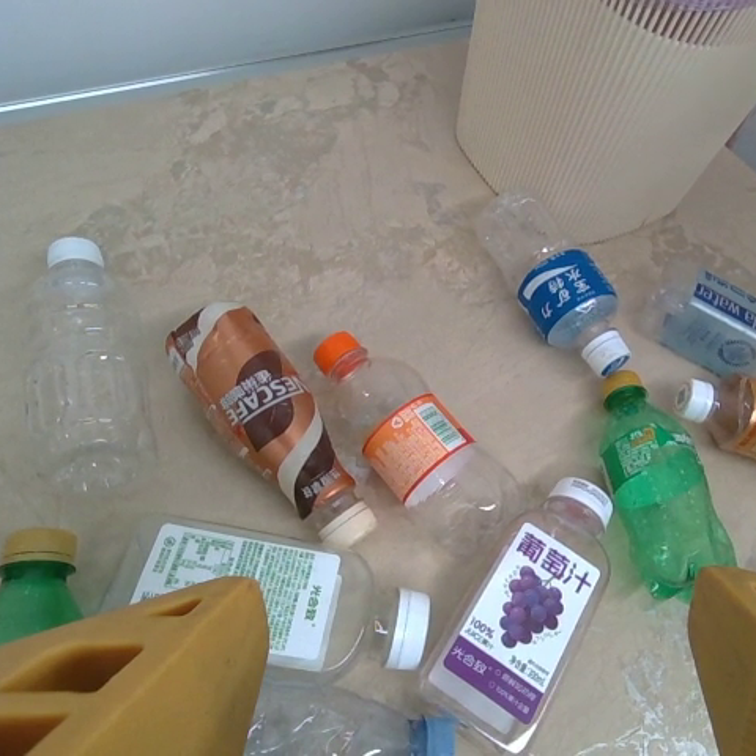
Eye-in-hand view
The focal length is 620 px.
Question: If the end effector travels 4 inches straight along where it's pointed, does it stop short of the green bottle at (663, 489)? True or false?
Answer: True

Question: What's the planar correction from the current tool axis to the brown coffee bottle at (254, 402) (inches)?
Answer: Left 5 inches, down 4 inches

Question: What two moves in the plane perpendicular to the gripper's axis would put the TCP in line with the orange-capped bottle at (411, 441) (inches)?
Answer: Left 1 inch / down 5 inches

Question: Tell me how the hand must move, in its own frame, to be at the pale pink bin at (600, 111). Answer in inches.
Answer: Right 4 inches, up 2 inches, forward 16 inches

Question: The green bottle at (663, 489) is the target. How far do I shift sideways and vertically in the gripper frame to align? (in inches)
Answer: Right 5 inches, down 6 inches

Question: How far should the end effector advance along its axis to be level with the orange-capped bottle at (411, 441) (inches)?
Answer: 9 inches

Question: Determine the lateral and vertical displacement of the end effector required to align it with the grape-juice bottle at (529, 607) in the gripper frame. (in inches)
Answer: Right 1 inch, down 7 inches

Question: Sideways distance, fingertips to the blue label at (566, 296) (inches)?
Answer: Right 3 inches

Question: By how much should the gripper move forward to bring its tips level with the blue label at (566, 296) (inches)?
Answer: 14 inches

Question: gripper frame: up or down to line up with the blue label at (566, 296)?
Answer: Down

